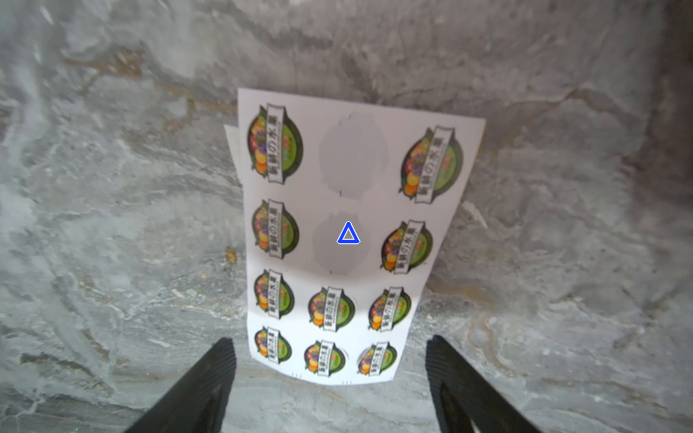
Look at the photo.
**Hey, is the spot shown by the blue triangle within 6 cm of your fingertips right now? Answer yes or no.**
yes

